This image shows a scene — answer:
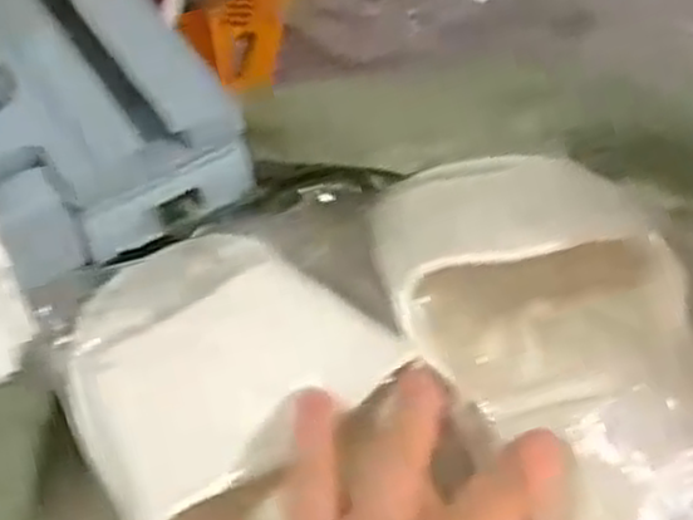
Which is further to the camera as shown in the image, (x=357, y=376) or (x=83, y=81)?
(x=83, y=81)

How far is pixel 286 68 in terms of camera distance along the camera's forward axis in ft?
5.004

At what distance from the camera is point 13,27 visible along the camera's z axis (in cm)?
42.7

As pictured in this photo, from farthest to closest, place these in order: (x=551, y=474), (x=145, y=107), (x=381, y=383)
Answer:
(x=145, y=107) > (x=381, y=383) > (x=551, y=474)

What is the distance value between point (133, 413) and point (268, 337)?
59mm

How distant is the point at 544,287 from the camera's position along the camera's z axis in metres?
0.371

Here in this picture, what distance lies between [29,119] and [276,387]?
0.527 ft

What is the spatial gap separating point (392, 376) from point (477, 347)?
4.4 cm

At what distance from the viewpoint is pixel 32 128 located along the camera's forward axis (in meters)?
0.396

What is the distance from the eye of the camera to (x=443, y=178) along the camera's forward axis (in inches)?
16.23

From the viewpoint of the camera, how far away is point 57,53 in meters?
0.421

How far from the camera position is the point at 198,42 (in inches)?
43.00

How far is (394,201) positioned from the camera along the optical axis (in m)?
0.411

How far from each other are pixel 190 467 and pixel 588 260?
0.173 m

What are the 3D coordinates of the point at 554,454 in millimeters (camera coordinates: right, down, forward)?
(69, 65, 308)

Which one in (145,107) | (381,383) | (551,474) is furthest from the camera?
(145,107)

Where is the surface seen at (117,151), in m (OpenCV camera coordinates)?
(-0.098, -0.046, 0.400)

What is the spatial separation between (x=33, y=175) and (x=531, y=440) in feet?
0.757

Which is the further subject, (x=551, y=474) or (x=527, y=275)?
(x=527, y=275)

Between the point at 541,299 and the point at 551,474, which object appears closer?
the point at 551,474

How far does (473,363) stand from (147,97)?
181 millimetres

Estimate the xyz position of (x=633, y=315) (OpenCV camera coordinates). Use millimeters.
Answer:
(110, 22, 356)

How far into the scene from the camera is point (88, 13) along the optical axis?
435 mm
